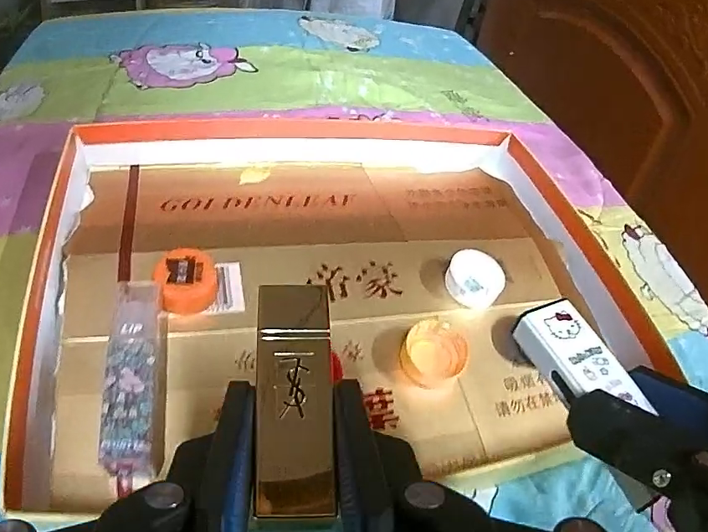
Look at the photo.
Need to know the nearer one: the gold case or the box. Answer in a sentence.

Checking the gold case against the box, the one with less depth is the gold case.

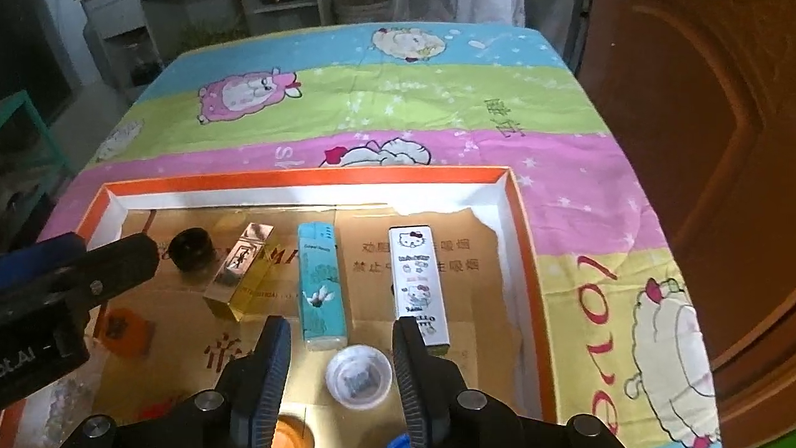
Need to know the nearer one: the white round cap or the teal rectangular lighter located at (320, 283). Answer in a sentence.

Checking the white round cap against the teal rectangular lighter located at (320, 283), the one with less depth is the white round cap.

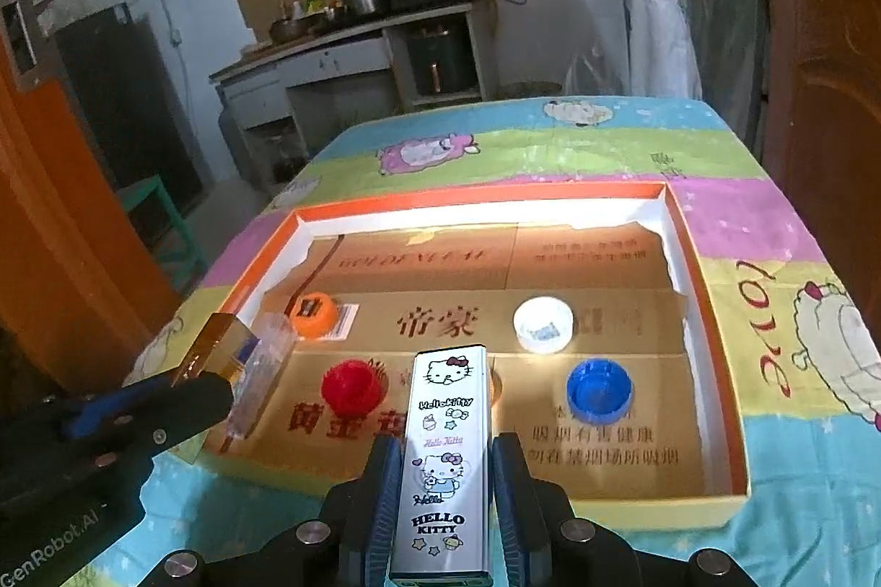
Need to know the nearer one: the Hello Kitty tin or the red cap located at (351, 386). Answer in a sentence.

Checking the Hello Kitty tin against the red cap located at (351, 386), the one with less depth is the Hello Kitty tin.

